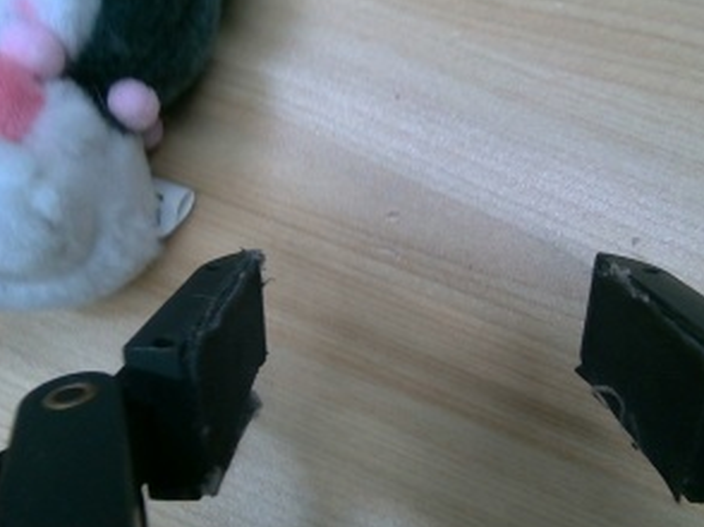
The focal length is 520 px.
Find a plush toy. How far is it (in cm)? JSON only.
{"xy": [17, 207], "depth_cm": 8.6}
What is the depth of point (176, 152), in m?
0.13
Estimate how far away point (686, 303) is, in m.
0.08
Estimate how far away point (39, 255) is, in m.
0.09
